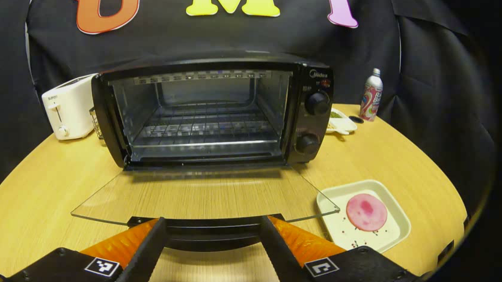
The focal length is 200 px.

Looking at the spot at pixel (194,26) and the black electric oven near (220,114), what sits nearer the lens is the black electric oven near (220,114).
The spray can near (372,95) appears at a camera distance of 46.8cm.
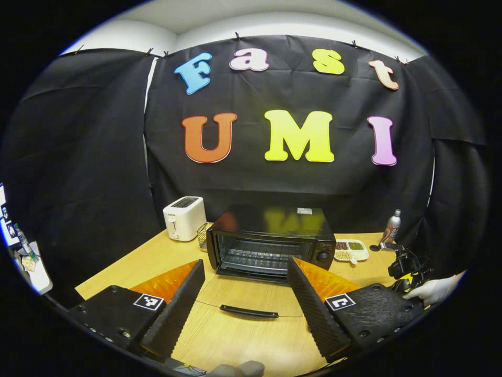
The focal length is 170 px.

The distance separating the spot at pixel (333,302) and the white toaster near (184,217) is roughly 59.1cm.
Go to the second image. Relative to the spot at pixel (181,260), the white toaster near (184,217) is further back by 9.0cm.
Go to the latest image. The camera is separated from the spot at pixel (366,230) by 71.5cm.
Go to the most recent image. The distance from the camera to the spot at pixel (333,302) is 6.1cm.
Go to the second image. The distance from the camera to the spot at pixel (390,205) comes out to 65.2cm.
